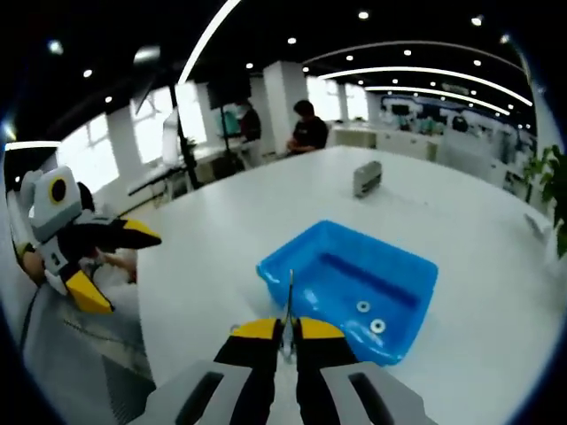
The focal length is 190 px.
Between pixel (236,185) and pixel (151,309), the nearer to the camera turns out to be pixel (151,309).
Between pixel (305,325) and pixel (331,224), the nearer to the camera turns out to be pixel (305,325).
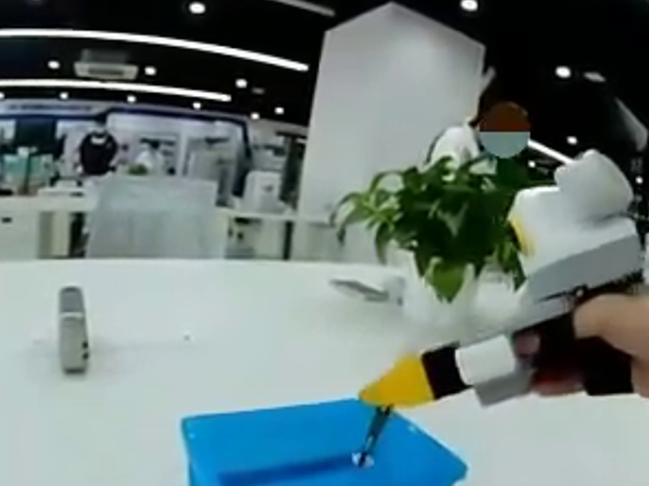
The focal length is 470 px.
Between pixel (49,128) and pixel (60,432), the nearer to the camera turns out to be pixel (60,432).
Between pixel (322,75) and pixel (335,359), the nearer to the camera turns out to be pixel (335,359).
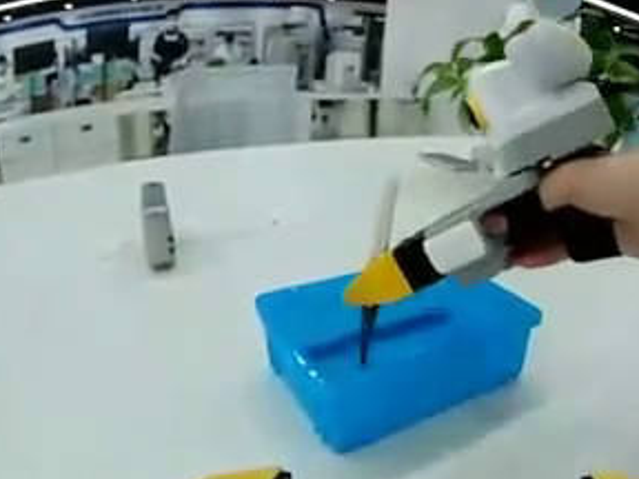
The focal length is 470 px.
Between pixel (107,331) and pixel (338,222), the nearer to the camera turns out to be pixel (107,331).
Between pixel (356,154) and pixel (562,149), the nearer to the camera turns out to be pixel (562,149).
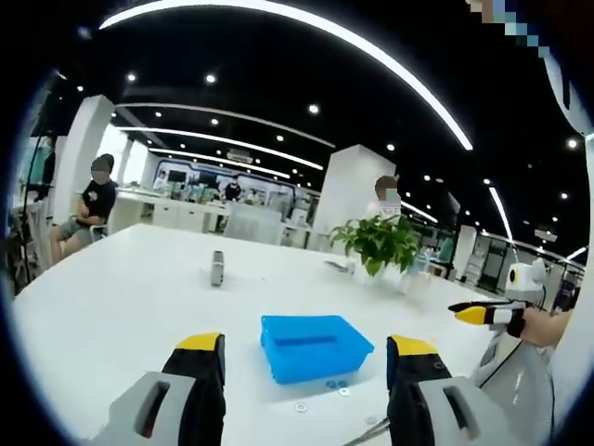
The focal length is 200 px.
Between pixel (206,147) and pixel (244,221), the nearer to the camera turns out to be pixel (244,221).
Between pixel (347,216) and pixel (200,240), the nearer to the camera turns out to be pixel (200,240).
